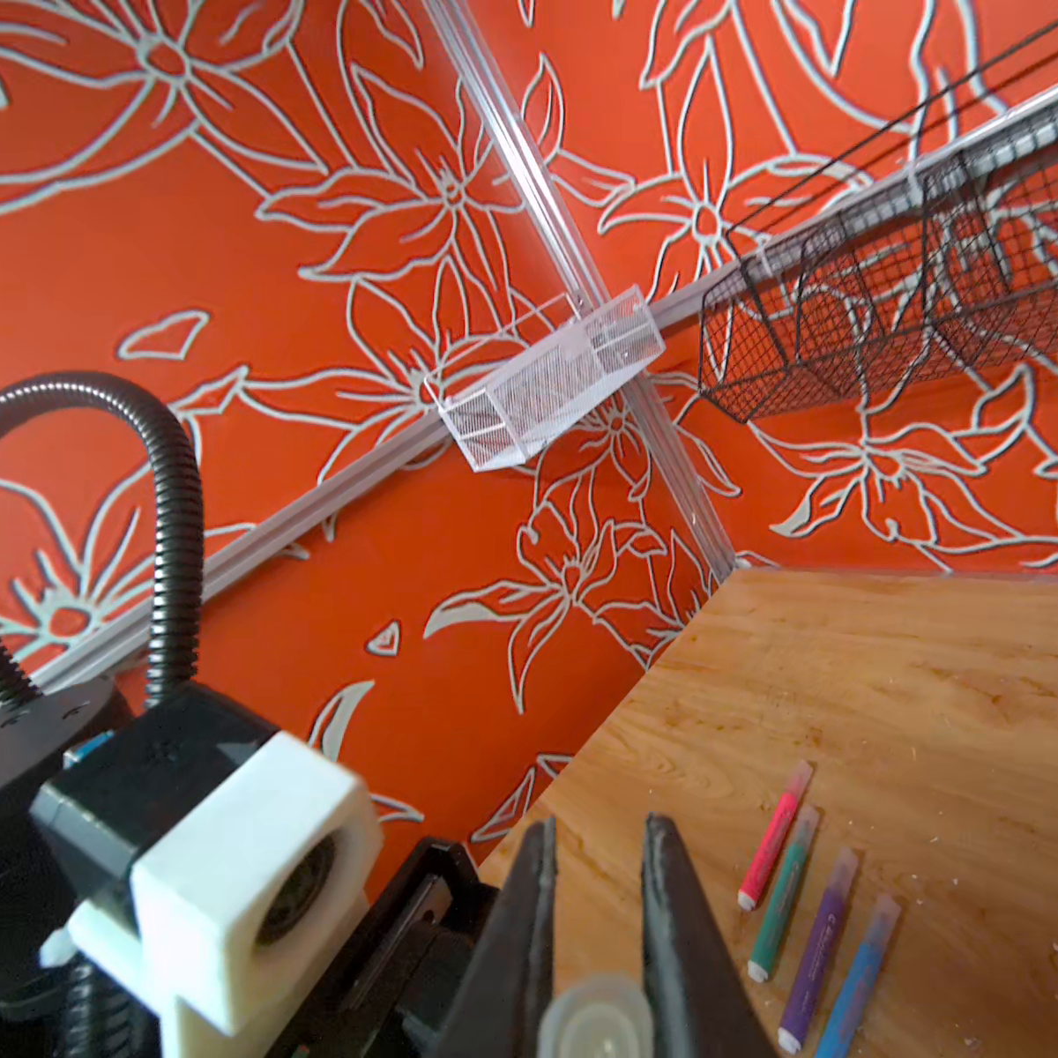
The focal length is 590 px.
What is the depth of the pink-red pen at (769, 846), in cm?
50.2
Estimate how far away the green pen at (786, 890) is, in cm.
44.1
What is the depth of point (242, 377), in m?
0.623
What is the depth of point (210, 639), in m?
0.595
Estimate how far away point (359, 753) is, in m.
0.670
